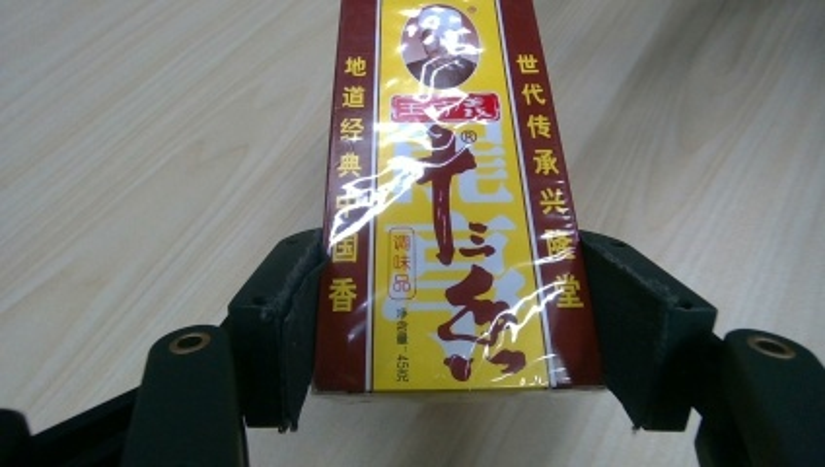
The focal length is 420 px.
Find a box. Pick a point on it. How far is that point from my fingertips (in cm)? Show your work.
Where the fingertips would meet: pixel (448, 261), depth ~ 11.4 cm
Box: pixel (454, 304), depth ~ 7.8 cm
Forward = object depth - fingertip depth = 7.8 - 11.4 = -3.6 cm
Right of the fingertips ~ -0.2 cm
Down from the fingertips ~ 0.6 cm
Straight-line distance = sqrt(forward**2 + right**2 + down**2) = sqrt((-3.6)**2 + (-0.2)**2 + 0.6**2) = 3.7 cm
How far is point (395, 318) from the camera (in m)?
0.077
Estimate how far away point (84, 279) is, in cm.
17.0
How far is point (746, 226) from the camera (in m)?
0.160
